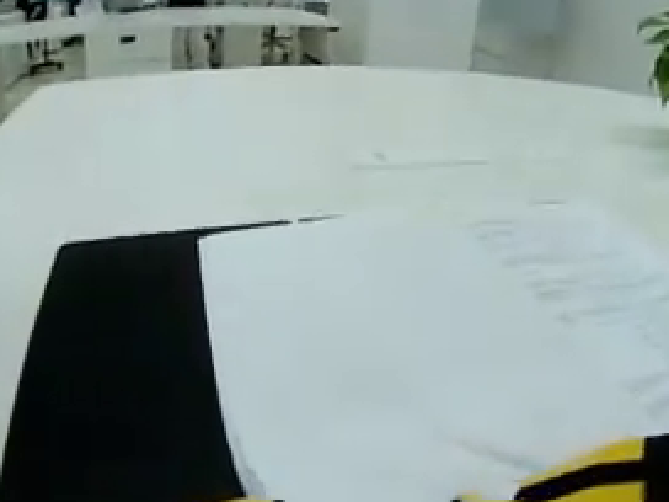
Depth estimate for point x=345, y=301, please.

Looking through the camera, point x=345, y=301 is about 30.8 centimetres away.

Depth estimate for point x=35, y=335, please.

Looking through the camera, point x=35, y=335 is about 26.5 centimetres away.

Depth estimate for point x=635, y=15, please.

Looking through the camera, point x=635, y=15 is about 237.1 centimetres away.

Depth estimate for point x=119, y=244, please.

Looking through the camera, point x=119, y=244 is about 36.2 centimetres away.

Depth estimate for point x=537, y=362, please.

Looking through the camera, point x=537, y=362 is about 25.9 centimetres away.

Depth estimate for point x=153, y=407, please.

Looking through the camera, point x=153, y=407 is about 23.0 centimetres away.

